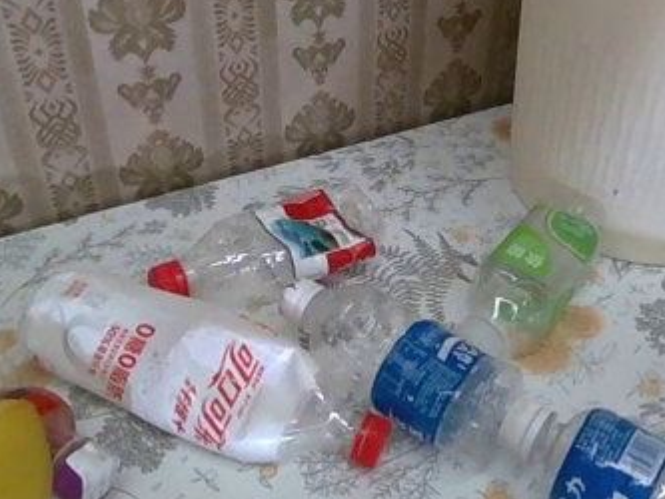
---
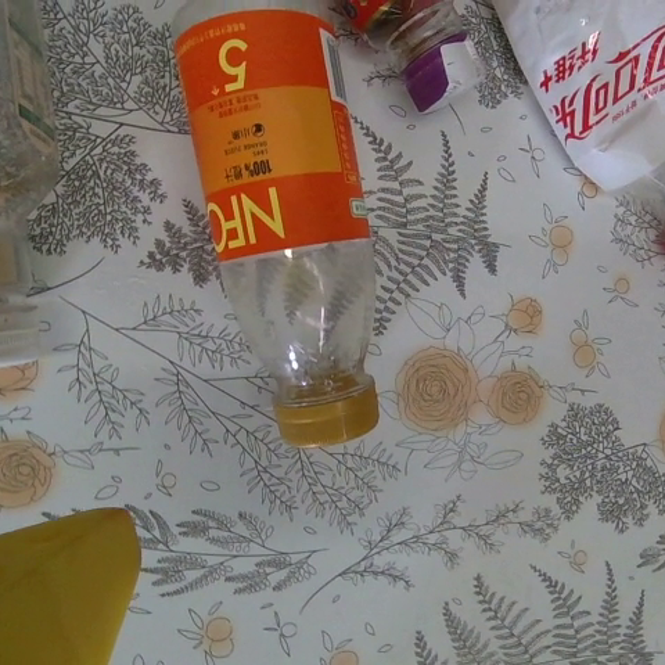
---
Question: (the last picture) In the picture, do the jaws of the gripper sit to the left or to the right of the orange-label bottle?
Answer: right

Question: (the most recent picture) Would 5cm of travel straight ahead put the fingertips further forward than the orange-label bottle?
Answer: no

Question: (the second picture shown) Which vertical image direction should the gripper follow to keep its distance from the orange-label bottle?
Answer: down

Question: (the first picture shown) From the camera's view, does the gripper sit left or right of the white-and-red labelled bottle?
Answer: right

